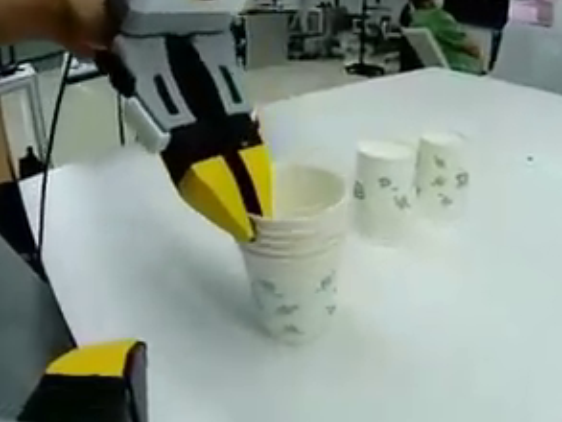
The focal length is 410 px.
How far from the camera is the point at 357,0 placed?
479.1cm

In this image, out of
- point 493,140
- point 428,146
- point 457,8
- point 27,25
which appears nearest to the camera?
point 27,25

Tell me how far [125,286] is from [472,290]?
0.30 m

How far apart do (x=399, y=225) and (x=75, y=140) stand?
2955 millimetres

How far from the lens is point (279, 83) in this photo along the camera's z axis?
4148 millimetres

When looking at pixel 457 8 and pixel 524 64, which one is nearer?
pixel 524 64

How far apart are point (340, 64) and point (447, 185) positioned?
498.5 centimetres

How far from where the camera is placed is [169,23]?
0.21m

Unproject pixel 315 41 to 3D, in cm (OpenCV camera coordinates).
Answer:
(41.0, -223.0, 499.3)

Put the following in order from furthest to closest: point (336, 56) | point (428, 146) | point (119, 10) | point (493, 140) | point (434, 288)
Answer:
point (336, 56) > point (493, 140) > point (428, 146) > point (434, 288) > point (119, 10)

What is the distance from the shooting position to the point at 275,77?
444.5 cm

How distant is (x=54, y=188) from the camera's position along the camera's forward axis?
0.51 meters

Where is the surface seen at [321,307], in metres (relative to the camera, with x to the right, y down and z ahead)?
(0.025, 0.064, 0.259)

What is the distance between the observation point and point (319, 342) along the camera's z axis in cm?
27.7

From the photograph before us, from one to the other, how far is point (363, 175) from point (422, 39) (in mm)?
1835

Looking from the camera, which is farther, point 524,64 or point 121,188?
point 524,64

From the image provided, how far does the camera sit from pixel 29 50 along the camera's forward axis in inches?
181.69

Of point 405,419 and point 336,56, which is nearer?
point 405,419

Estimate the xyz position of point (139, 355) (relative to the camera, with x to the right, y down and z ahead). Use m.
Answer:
(-0.042, 0.042, 0.107)

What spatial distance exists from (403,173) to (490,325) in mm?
155

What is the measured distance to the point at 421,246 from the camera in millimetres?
367

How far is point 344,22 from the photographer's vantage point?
4.85m

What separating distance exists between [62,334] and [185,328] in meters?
0.11
